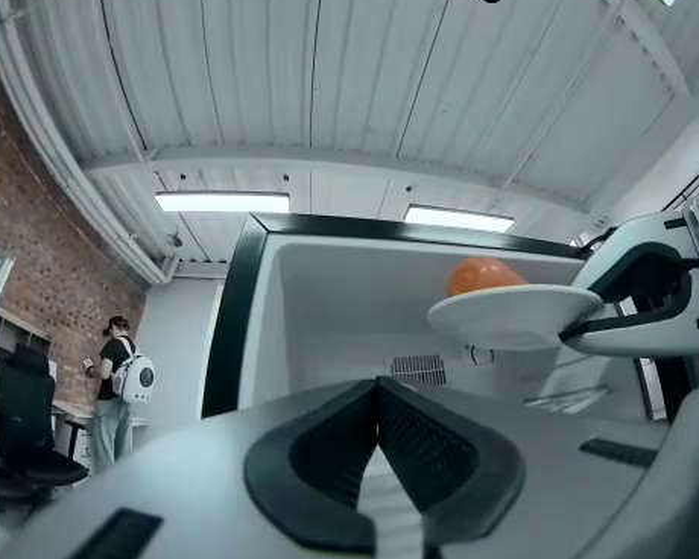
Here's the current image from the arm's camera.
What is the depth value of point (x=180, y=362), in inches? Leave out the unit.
102.7
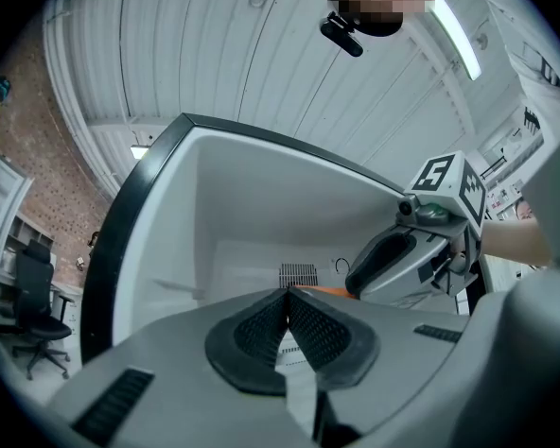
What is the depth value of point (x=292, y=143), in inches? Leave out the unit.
5.0
